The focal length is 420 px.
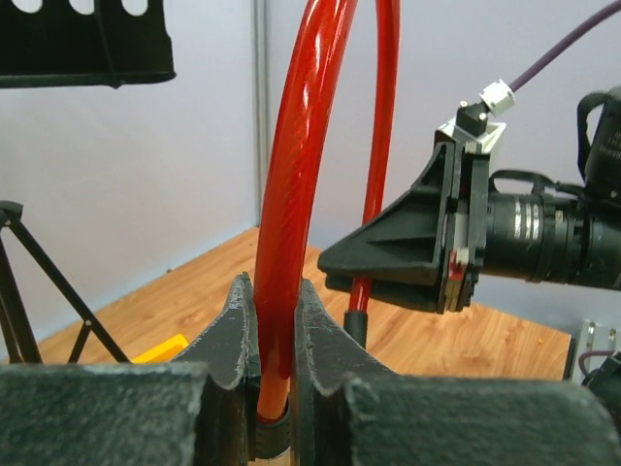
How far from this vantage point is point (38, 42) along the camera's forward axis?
0.338 m

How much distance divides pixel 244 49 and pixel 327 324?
91.4 cm

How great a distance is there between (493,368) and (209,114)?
2.303 feet

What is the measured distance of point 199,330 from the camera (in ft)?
2.305

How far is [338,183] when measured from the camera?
952 millimetres

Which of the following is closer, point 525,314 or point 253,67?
point 525,314

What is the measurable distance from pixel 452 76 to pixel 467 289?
58.6cm

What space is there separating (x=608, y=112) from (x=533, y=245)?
0.080m

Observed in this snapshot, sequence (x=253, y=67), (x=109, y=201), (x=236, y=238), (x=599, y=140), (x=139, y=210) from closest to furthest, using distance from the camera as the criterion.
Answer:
(x=599, y=140) → (x=109, y=201) → (x=139, y=210) → (x=253, y=67) → (x=236, y=238)

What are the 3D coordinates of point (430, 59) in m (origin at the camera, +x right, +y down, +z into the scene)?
(0.209, -0.304, 0.750)

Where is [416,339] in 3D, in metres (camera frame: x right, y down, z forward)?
(0.175, 0.177, 0.707)

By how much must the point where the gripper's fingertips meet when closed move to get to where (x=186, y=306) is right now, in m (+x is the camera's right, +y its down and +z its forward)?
(-0.218, 0.117, 0.612)

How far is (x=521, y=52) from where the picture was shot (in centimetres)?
67.1

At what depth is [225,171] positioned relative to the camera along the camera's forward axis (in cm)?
95.5

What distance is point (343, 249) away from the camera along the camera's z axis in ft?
0.930

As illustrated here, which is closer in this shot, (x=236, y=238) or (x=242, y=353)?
(x=242, y=353)

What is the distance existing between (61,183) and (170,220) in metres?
0.240

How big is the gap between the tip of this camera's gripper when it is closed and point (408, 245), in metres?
0.141

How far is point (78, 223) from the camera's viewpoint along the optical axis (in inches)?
27.00

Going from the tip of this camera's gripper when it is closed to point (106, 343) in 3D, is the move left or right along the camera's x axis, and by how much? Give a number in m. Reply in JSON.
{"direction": "left", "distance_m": 0.243}

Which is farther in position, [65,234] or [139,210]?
[139,210]

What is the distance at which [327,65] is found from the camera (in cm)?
9.8

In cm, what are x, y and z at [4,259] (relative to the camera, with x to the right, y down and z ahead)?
(-32.7, 2.8, 42.3)

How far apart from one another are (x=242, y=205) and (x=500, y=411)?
40.02 inches

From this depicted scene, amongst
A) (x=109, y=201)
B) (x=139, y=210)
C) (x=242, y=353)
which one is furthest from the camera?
(x=139, y=210)

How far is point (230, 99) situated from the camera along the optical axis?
90.8 centimetres

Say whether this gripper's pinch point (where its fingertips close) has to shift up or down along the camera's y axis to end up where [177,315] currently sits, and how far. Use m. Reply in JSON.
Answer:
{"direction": "down", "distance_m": 0.128}
